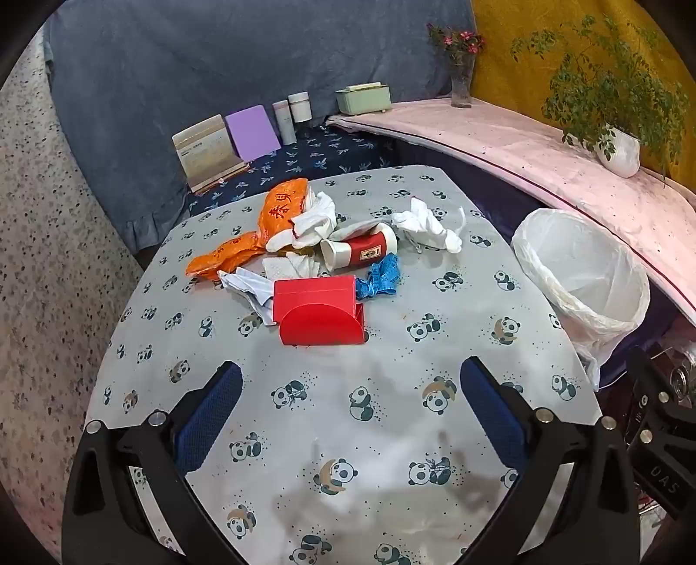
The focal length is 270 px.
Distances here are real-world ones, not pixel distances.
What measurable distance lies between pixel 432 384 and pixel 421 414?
0.100 feet

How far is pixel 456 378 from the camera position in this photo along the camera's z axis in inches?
8.72

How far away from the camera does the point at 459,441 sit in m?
0.181

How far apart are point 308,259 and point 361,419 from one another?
20.6 cm

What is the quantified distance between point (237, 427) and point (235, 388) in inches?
6.39

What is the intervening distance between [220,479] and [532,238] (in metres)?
0.528

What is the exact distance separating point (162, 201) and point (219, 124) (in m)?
0.355

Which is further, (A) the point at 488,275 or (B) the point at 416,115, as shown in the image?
(B) the point at 416,115

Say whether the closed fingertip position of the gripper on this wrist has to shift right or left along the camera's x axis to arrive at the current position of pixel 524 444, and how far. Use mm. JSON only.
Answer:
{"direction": "right", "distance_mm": 52}

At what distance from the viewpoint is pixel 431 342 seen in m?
0.254

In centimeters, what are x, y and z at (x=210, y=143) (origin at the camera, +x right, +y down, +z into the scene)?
(-51.0, -51.1, 79.6)

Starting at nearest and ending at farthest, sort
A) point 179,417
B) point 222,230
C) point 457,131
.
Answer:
point 179,417
point 222,230
point 457,131

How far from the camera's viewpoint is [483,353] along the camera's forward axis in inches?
9.12

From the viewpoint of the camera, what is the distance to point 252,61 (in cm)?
69.0

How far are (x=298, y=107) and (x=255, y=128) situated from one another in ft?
0.629

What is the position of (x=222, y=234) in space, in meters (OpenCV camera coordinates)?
(-0.249, -0.095, 0.480)

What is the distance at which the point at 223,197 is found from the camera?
683 millimetres

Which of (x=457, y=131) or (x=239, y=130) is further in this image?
(x=239, y=130)

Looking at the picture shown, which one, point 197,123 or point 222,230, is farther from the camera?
point 197,123

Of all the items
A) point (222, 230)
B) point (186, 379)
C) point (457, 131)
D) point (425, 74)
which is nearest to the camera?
point (186, 379)

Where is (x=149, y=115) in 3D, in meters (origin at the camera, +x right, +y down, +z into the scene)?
(-0.695, -0.579, 0.596)

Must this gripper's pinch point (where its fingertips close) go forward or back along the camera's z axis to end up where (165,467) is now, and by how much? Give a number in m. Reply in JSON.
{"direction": "back", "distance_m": 0.086}

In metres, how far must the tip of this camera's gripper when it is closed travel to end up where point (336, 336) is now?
0.136

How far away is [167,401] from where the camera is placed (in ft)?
0.789

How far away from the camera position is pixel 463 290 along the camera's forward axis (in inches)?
11.34

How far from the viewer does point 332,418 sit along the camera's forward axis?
215mm

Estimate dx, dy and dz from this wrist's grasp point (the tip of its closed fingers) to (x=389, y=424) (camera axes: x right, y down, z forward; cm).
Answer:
(3.5, 8.7, 7.4)
